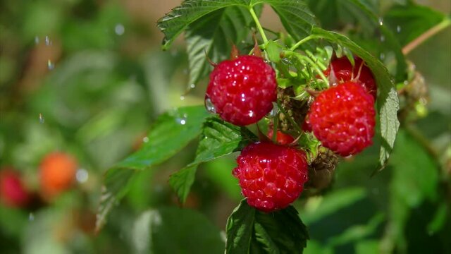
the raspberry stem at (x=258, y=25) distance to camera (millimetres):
268
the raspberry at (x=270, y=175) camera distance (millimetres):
260
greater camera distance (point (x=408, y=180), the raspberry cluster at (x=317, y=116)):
point (x=408, y=180)
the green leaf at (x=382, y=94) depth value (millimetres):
267
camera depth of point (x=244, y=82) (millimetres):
251
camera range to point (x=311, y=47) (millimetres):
280
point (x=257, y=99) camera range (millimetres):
252
